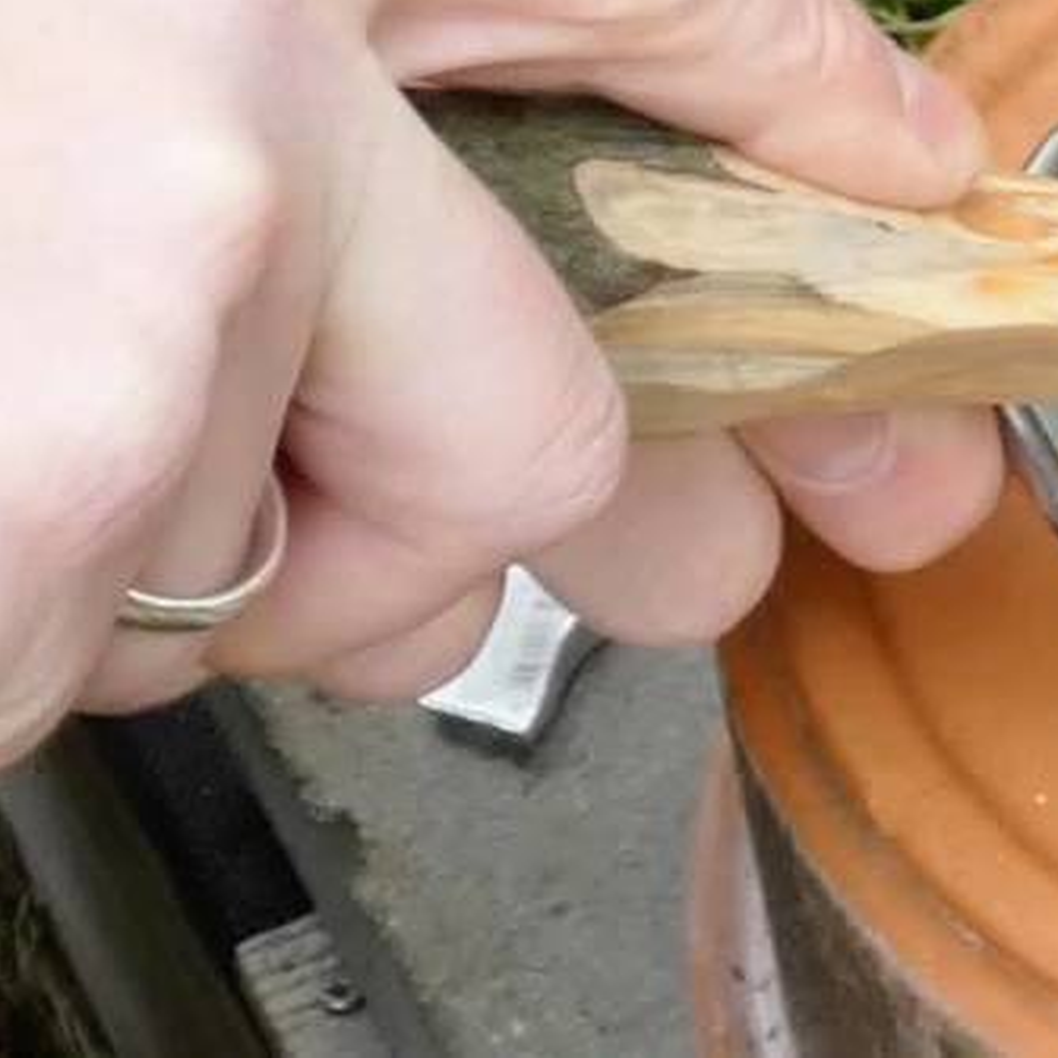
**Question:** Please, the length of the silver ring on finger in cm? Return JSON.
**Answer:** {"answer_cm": 1.9}

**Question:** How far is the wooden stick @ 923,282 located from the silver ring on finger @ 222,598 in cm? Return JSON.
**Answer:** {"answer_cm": 10.0}

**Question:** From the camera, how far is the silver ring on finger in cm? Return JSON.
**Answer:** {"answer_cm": 55.9}

